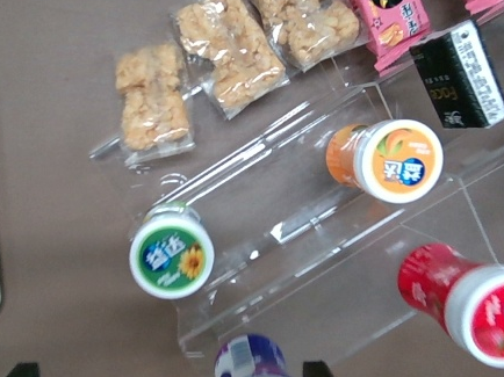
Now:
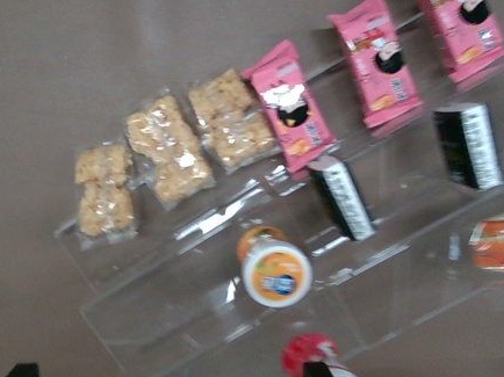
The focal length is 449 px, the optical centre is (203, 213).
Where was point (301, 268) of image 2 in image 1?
[432, 149]
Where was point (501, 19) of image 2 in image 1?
out of view
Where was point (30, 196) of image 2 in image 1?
[57, 113]
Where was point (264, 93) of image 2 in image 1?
out of view
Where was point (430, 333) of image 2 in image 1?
out of view
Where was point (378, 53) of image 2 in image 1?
out of view
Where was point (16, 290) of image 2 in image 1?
[38, 230]
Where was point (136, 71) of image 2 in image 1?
out of view
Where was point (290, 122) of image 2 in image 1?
[383, 2]
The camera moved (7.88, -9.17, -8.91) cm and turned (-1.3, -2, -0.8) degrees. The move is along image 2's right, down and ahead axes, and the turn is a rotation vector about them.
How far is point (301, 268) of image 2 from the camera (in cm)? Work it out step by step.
Same point in image 1: (432, 149)
Lens distortion: small
Without the rotation = (432, 149) rotated by (1.3, 2, 0.8) degrees = (454, 141)
Disparity in x = 454 - 301 = 153 px
Pixels from centre = 454 - 203 = 251 px
Depth = (focal length * move right - pixels from centre * move ahead) / disparity = (449 * 7.88 - 251 * (-8.91)) / 153 = (3538.12 - (-2236.41)) / 153 = 5774.53 / 153 = 37.7 cm
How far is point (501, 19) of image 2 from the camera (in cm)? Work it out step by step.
Same point in image 1: out of view, so can't triangulate
Depth by eye: about 49.8 cm
